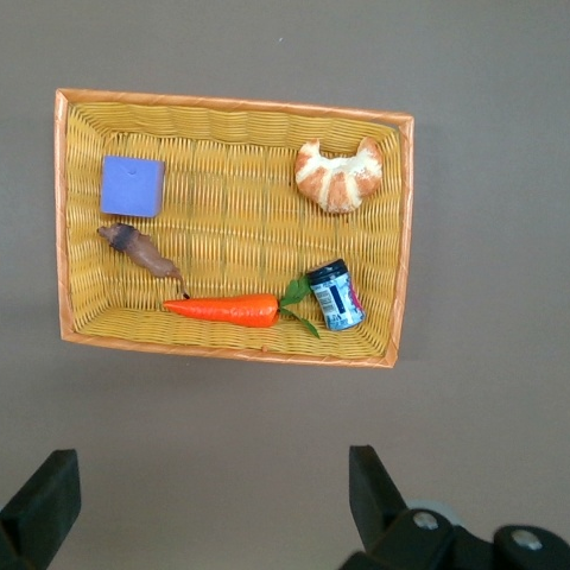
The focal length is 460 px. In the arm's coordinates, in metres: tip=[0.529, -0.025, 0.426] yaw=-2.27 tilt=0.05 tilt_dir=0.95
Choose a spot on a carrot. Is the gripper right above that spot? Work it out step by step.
Carrot: pixel (258, 309)
Spot straight below the gripper: (249, 296)
Offset right in the picture ≈ 0.011 m
Offset up in the picture ≈ -0.014 m
Picture right, in the arm's axes = (cos(yaw), sin(yaw)) = (cos(-2.27), sin(-2.27)) = (-0.644, -0.765)
Picture up, in the arm's axes = (-sin(yaw), cos(yaw)) = (0.765, -0.644)
Move = offset right × picture right + offset up × picture up = 0.011 × (-0.644, -0.765) + (-0.014) × (0.765, -0.644) = (-0.018, 0.001) m
New position = tip + move = (0.529, -0.025) + (-0.018, 0.001) = (0.511, -0.024) m
Distance to move = √((-0.018)² + 0.001²) = 0.018 m
Lined up (within 0.02 m)? 0.018 < 0.02, so yes
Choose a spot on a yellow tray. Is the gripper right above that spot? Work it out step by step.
Yellow tray: pixel (236, 226)
Spot straight below the gripper: (249, 296)
Offset right in the picture ≈ -0.015 m
Offset up in the picture ≈ 0.085 m
Picture right, in the arm's axes = (cos(yaw), sin(yaw)) = (cos(-2.27), sin(-2.27)) = (-0.644, -0.765)
Picture up, in the arm's axes = (-sin(yaw), cos(yaw)) = (0.765, -0.644)
Move = offset right × picture right + offset up × picture up = -0.015 × (-0.644, -0.765) + 0.085 × (0.765, -0.644) = (0.075, -0.043) m
New position = tip + move = (0.529, -0.025) + (0.075, -0.043) = (0.604, -0.068) m
Distance to move = √(0.075² + (-0.043)²) = 0.086 m
Lined up (within 0.02 m)? 0.086 ≥ 0.02, so no
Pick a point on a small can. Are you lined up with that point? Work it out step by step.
Small can: pixel (331, 285)
Spot straight below the gripper: (249, 296)
Offset right in the picture ≈ 0.096 m
Offset up in the picture ≈ 0.016 m
Picture right, in the arm's axes = (cos(yaw), sin(yaw)) = (cos(-2.27), sin(-2.27)) = (-0.644, -0.765)
Picture up, in the arm's axes = (-sin(yaw), cos(yaw)) = (0.765, -0.644)
Move = offset right × picture right + offset up × picture up = 0.096 × (-0.644, -0.765) + 0.016 × (0.765, -0.644) = (-0.050, -0.084) m
New position = tip + move = (0.529, -0.025) + (-0.050, -0.084) = (0.479, -0.109) m
Distance to move = √((-0.050)² + (-0.084)²) = 0.098 m
Lined up (within 0.02 m)? 0.098 ≥ 0.02, so no
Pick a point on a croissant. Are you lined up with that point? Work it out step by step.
Croissant: pixel (336, 183)
Spot straight below the gripper: (249, 296)
Offset right in the picture ≈ 0.100 m
Offset up in the picture ≈ 0.131 m
Picture right, in the arm's axes = (cos(yaw), sin(yaw)) = (cos(-2.27), sin(-2.27)) = (-0.644, -0.765)
Picture up, in the arm's axes = (-sin(yaw), cos(yaw)) = (0.765, -0.644)
Move = offset right × picture right + offset up × picture up = 0.100 × (-0.644, -0.765) + 0.131 × (0.765, -0.644) = (0.036, -0.161) m
New position = tip + move = (0.529, -0.025) + (0.036, -0.161) = (0.565, -0.186) m
Distance to move = √(0.036² + (-0.161)²) = 0.165 m
Lined up (within 0.02 m)? 0.165 ≥ 0.02, so no
